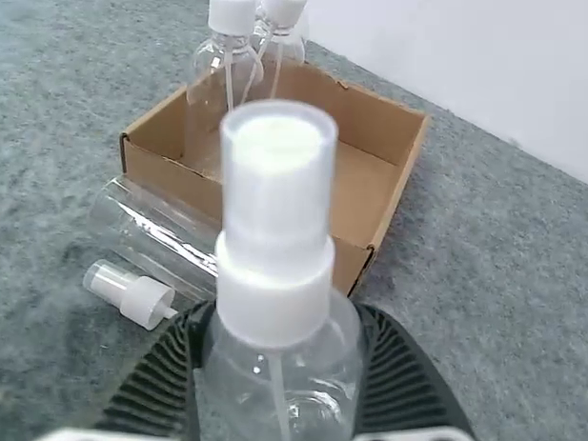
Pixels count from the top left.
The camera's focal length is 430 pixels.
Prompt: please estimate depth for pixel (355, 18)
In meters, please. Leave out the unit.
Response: 0.442

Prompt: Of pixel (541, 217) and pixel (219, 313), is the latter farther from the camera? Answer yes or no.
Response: no

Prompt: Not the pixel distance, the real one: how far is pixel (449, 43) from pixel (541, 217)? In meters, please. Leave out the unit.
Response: 0.185

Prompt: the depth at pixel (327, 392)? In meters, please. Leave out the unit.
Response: 0.102

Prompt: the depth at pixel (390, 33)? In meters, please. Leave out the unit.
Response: 0.432

